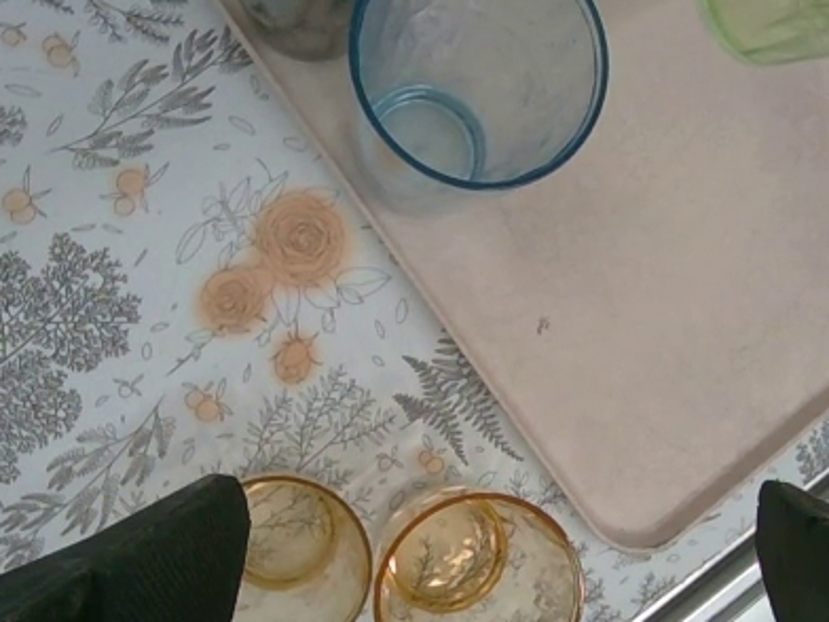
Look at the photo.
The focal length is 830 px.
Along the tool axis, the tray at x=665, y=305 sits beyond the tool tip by 22.7cm.
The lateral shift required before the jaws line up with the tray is 8.5cm right.
